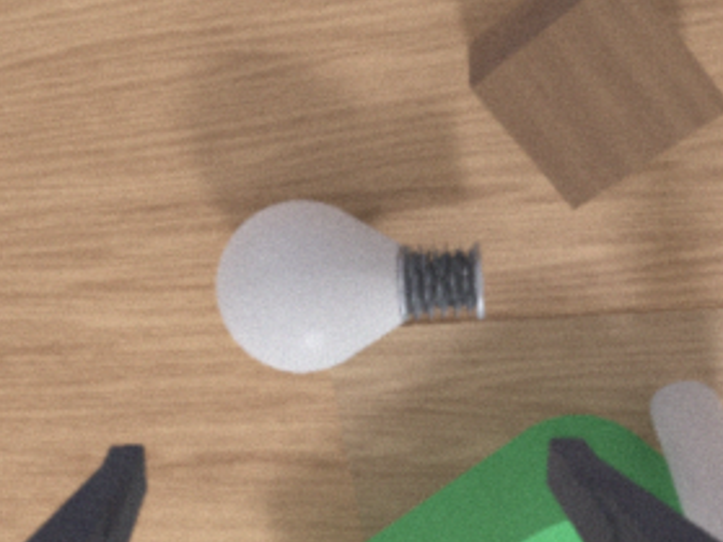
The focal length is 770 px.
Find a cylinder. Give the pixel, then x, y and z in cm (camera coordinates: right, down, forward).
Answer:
(719, 478), at (11.0, 6.4, 25.4)

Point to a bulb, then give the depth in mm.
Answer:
(332, 283), 235 mm

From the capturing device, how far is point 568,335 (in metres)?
0.291

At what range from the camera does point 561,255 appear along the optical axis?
0.911 ft

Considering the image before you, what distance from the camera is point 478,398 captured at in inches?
12.19

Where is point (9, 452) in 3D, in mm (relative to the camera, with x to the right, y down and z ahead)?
(-170, 87, 360)

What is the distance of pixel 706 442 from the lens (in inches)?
10.55

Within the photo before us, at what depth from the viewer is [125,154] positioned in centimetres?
27.5

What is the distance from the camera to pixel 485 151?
0.858 ft

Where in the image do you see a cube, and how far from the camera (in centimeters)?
[592,79], 20.1 centimeters

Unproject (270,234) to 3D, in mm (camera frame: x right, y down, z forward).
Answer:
(-28, -11, 239)

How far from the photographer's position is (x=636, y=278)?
0.279 m

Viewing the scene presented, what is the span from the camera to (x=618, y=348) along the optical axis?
292 millimetres
